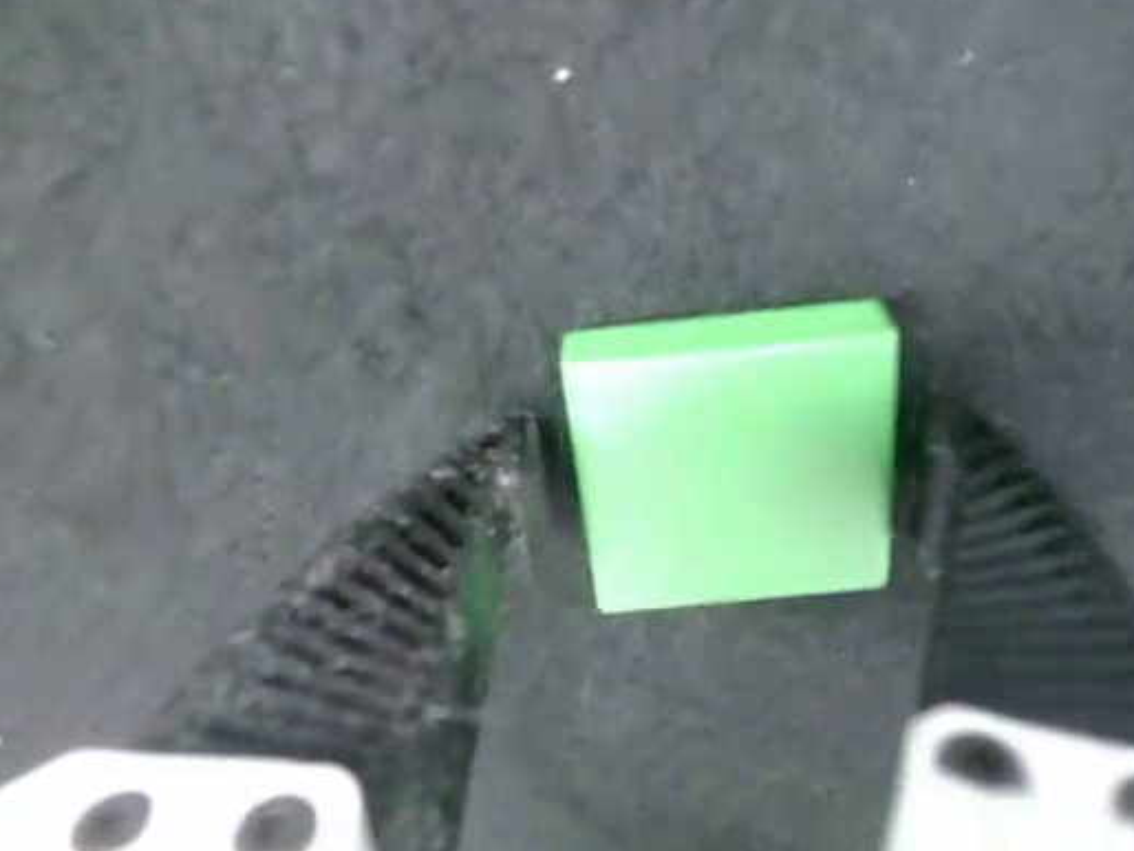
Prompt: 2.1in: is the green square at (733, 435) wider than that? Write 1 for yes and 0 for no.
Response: 0

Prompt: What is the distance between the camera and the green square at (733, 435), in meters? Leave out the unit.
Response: 0.114

